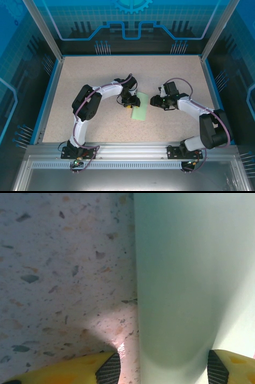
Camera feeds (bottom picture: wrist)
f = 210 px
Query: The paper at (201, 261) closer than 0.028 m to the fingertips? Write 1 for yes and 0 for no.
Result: 0
